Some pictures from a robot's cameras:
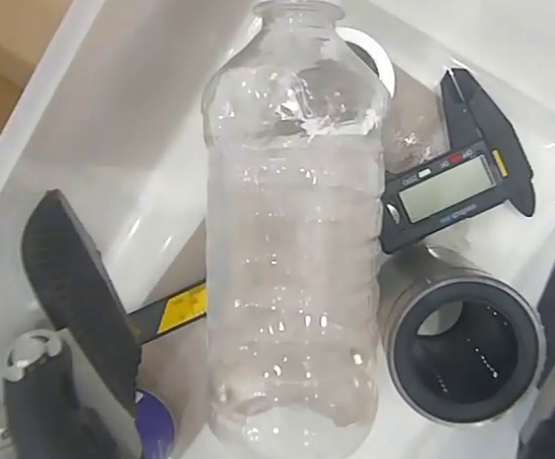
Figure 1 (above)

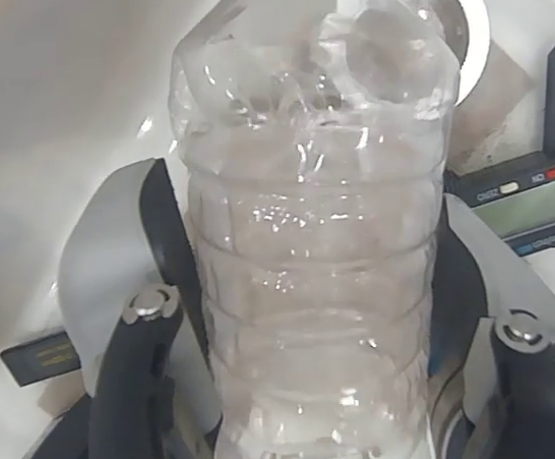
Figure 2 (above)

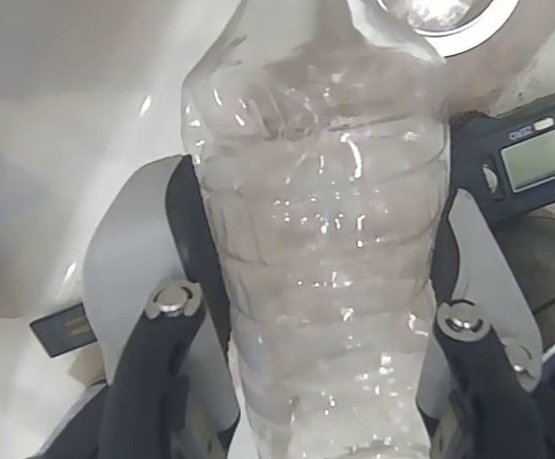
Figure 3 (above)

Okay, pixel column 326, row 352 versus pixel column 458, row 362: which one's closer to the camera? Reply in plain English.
Should be pixel column 458, row 362.
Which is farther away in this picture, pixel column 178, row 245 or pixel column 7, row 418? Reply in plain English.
Pixel column 7, row 418 sits farther back.
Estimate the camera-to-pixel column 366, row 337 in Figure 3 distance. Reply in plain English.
Roughly 107 millimeters.
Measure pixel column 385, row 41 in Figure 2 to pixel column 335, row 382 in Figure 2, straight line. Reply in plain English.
Close to 69 millimeters.
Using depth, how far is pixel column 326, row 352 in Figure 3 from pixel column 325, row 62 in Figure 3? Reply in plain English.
Straight line: 61 millimeters.
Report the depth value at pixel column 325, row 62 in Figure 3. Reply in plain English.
The depth is 92 millimeters.
